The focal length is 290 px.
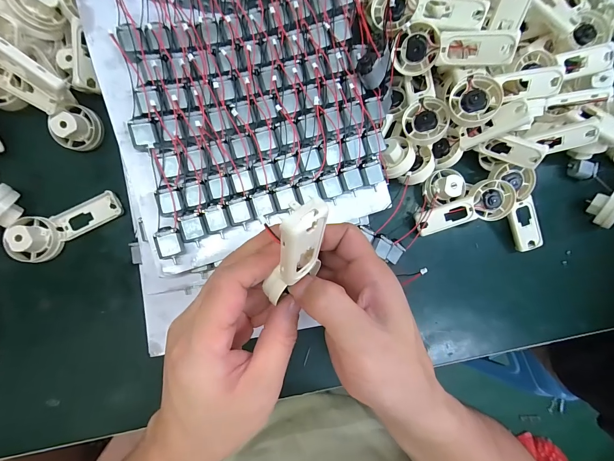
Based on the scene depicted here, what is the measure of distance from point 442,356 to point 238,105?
1.017ft

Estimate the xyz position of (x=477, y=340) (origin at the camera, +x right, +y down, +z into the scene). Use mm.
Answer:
(180, 115, 308)

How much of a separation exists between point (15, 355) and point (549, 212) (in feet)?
1.852

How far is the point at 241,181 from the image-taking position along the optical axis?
241mm

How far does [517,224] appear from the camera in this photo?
30.0cm

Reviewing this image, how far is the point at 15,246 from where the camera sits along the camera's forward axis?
0.787 ft

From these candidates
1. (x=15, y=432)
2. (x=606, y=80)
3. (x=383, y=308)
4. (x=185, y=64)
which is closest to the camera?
(x=383, y=308)

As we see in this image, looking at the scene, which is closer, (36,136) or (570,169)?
(36,136)

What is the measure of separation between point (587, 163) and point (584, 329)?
181 millimetres

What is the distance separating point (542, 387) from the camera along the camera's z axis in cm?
64.1

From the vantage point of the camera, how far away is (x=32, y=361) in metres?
0.266

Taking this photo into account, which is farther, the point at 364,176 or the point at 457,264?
the point at 457,264

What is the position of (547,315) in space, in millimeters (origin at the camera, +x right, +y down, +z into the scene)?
(266, 95, 325)

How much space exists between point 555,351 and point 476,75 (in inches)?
20.15

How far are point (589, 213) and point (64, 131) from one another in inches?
20.60

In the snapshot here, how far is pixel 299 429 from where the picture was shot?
12.16 inches

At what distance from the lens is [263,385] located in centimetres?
16.4

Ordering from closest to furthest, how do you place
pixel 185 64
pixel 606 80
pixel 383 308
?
pixel 383 308 < pixel 185 64 < pixel 606 80

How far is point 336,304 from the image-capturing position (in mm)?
153

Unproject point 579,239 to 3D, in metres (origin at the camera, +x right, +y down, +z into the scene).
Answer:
(0.309, 0.010, 0.332)

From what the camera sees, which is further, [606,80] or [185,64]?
[606,80]

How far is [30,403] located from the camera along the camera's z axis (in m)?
0.260

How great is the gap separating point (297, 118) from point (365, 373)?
0.197 meters
